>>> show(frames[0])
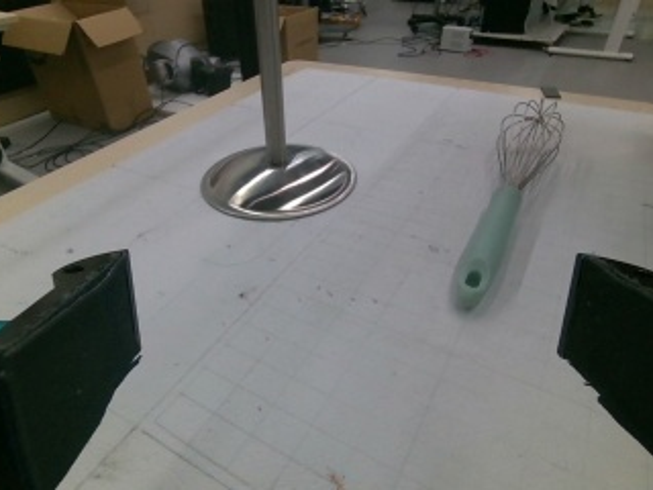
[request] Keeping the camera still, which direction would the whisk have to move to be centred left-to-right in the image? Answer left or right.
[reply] Left
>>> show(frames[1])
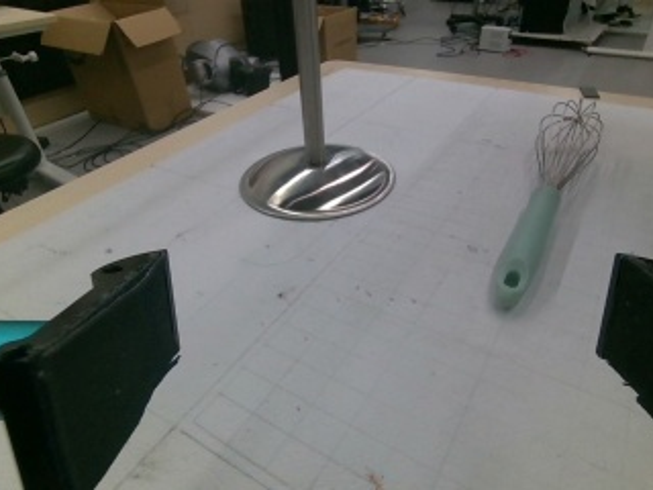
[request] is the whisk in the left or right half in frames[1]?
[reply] Right
